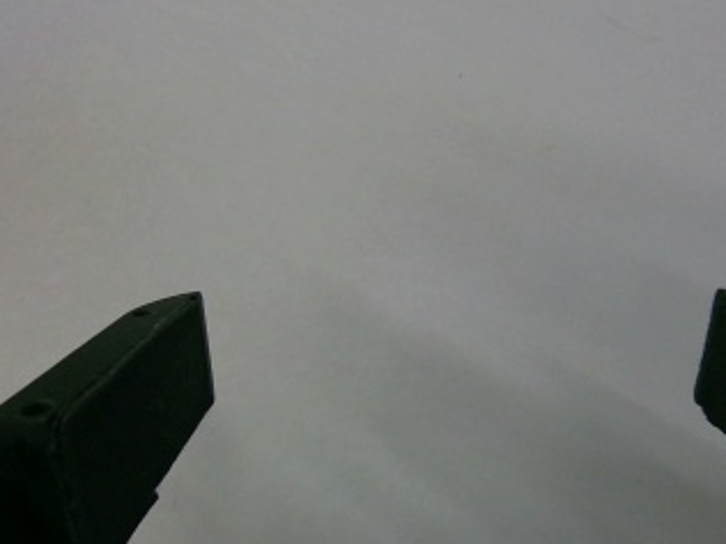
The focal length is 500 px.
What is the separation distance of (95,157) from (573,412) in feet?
0.598

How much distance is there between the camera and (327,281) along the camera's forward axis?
0.488 feet

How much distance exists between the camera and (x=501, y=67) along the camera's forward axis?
0.610ft

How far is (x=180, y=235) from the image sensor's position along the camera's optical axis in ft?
0.544

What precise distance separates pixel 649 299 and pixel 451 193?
0.216ft

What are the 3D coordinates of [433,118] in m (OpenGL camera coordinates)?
(0.025, 0.055, -0.177)

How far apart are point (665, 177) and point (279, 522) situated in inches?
5.83

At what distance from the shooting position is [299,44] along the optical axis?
8.27 inches

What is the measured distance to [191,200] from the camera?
6.81 inches

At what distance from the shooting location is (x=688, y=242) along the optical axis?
13.7 cm

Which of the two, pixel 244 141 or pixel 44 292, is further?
pixel 244 141

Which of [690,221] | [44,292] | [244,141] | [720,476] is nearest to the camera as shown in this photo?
[720,476]

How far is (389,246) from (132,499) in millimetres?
97

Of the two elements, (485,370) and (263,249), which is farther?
(263,249)

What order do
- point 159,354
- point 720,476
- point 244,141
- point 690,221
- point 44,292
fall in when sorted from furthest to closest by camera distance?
point 244,141 → point 44,292 → point 690,221 → point 720,476 → point 159,354

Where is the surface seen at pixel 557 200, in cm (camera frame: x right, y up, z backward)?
(6.1, 2.2, -15.1)

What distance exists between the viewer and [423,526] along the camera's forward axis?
0.111m

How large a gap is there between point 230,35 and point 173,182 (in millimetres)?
82

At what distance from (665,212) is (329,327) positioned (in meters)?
0.106

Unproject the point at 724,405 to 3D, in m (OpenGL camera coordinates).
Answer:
(0.061, -0.022, -0.078)

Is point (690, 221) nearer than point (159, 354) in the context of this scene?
No

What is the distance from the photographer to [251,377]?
137mm

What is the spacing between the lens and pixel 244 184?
0.568 ft
